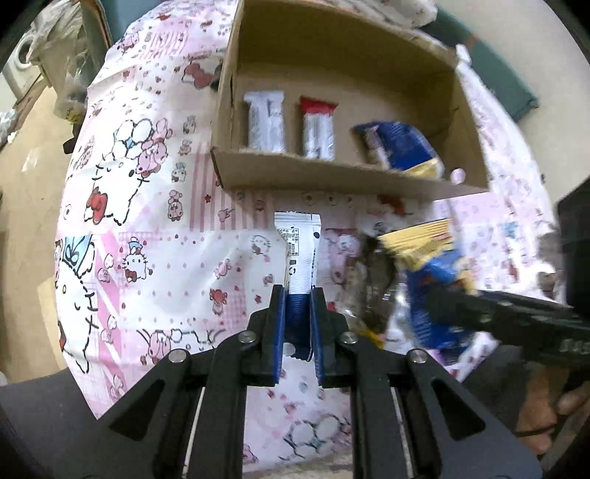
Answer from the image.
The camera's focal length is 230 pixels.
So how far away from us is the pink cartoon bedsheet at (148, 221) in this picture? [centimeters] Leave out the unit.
17.0
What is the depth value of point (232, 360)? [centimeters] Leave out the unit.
6.5
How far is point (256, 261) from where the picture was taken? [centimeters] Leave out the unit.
19.1
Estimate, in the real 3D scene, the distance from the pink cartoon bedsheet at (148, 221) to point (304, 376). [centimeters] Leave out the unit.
18.9
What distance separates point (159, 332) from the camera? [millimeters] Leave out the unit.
149
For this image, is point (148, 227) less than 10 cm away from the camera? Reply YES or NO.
NO.
